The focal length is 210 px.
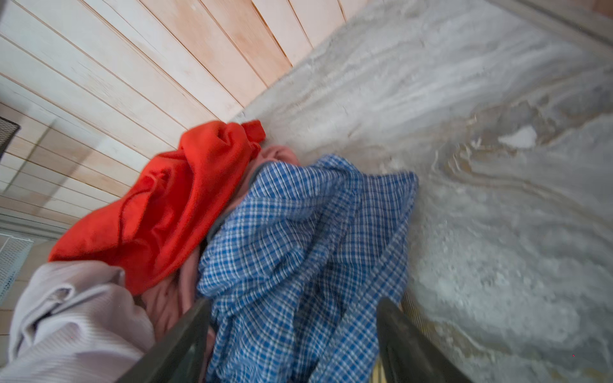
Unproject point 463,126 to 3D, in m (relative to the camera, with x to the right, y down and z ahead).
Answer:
(0.152, -0.051, 0.192)

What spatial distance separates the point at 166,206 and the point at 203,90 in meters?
0.32

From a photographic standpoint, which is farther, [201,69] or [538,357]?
[201,69]

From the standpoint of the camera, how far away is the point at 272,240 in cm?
17.1

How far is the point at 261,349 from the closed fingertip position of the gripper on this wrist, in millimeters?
73

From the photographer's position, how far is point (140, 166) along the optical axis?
571 mm

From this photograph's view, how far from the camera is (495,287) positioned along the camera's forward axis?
0.14 meters

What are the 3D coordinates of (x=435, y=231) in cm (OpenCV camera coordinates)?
(11.6, 3.4, 17.5)

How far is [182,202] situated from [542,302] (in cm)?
27.1

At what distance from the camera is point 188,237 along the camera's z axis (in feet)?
0.64

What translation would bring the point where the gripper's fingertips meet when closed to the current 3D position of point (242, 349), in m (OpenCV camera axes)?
(-0.035, 0.054, 0.053)

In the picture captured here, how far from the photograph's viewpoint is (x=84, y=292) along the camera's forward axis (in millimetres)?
144

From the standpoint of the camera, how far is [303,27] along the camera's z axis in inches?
14.49

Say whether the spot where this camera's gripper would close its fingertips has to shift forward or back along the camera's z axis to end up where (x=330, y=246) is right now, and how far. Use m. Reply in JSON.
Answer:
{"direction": "forward", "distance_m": 0.074}

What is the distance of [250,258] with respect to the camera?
0.16m

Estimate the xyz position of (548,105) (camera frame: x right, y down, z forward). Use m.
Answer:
(0.193, -0.058, 0.163)

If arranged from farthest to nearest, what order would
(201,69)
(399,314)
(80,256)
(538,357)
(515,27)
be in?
(201,69)
(515,27)
(80,256)
(538,357)
(399,314)

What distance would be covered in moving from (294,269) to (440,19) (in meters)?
0.32

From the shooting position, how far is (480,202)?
0.542ft

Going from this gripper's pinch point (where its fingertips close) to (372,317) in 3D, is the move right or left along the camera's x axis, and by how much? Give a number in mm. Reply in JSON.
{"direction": "right", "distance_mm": 54}

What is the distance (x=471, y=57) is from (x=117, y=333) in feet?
1.22

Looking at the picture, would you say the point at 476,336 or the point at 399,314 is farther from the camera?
the point at 476,336

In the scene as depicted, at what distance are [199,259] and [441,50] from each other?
0.32 meters

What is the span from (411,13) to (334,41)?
0.12 m

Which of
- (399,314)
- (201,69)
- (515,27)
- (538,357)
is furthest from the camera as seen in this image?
(201,69)

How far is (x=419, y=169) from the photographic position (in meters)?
0.20

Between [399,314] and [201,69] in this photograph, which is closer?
[399,314]
